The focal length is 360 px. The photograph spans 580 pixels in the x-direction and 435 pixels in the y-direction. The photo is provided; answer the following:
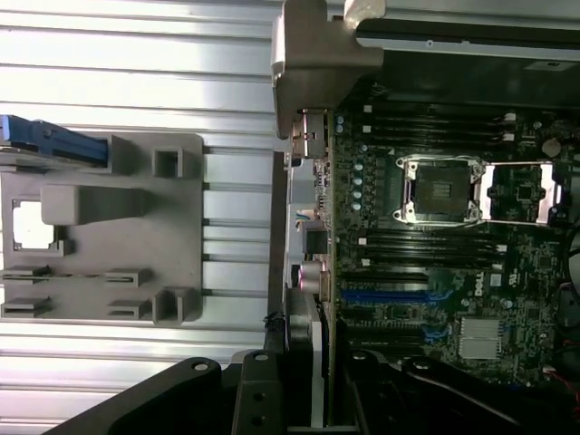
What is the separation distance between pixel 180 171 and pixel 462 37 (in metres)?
0.257

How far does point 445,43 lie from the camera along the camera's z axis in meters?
0.223

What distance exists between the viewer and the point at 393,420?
2.96 inches

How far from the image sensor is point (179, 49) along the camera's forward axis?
1.252 ft

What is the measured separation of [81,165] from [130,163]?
0.181ft

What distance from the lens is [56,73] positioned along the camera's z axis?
38.3 centimetres

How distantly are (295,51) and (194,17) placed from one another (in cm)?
34.8

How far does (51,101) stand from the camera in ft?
1.263

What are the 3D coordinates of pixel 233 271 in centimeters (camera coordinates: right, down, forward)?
(-6.2, 5.6, 39.9)

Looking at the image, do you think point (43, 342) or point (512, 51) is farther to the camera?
point (43, 342)

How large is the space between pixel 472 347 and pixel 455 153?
0.688ft

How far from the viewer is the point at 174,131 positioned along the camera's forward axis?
38.7 cm

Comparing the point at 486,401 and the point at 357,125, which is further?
the point at 357,125

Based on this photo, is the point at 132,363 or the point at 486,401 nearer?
the point at 486,401

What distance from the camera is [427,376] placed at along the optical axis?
0.317 feet

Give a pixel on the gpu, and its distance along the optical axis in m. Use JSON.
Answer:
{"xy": [314, 385], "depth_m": 0.115}

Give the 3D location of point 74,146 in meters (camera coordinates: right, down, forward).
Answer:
(-0.180, -0.063, 0.296)

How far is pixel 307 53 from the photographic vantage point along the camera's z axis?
9.5 cm
